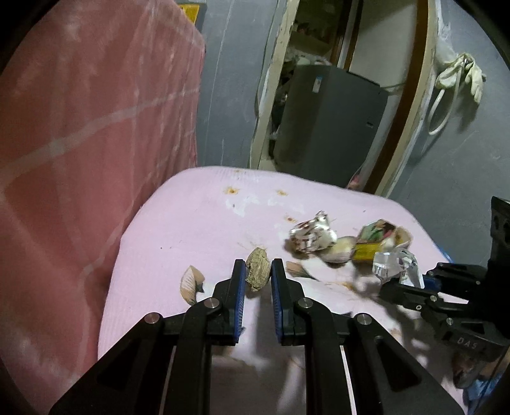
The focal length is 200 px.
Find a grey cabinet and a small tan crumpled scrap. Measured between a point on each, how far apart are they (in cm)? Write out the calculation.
Grey cabinet: at (328, 128), depth ≈ 99.7 cm
Small tan crumpled scrap: at (257, 273), depth ≈ 11.3 cm
Offset in the image plane ≈ 68.1 cm
Depth offset = 99.7 - 11.3 = 88.4 cm
Distance = √(offset in the image plane² + depth offset²) = √(68.1² + 88.4²) = 111.6 cm
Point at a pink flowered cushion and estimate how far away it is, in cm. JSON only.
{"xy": [198, 223], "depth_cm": 17.6}
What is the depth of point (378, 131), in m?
1.04
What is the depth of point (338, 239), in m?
0.19
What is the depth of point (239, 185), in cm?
23.2
